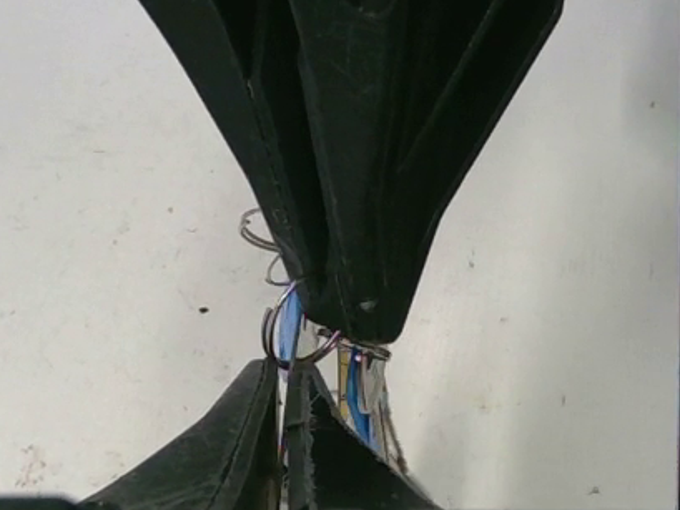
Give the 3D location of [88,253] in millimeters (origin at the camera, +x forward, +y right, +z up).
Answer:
(514, -182, 1)

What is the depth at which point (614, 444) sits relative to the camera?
1.202ft

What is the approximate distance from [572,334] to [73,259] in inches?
13.46

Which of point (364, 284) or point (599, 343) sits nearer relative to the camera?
point (364, 284)

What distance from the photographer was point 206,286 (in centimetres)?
47.5

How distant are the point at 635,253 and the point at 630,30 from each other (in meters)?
0.201

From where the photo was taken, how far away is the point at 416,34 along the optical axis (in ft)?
0.360

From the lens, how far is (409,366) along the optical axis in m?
0.414

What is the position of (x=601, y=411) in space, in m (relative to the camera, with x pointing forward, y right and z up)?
(0.378, 0.137, -0.082)

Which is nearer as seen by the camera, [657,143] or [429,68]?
[429,68]

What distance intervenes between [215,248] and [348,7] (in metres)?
0.407

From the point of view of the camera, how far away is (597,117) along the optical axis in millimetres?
500

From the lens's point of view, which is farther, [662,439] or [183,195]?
[183,195]

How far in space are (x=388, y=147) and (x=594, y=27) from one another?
0.500 metres

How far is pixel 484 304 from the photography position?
0.429 meters

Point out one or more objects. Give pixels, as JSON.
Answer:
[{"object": "keyring wire", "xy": [271, 339]}]

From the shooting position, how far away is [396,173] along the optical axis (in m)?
0.121

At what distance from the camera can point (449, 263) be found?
451 millimetres
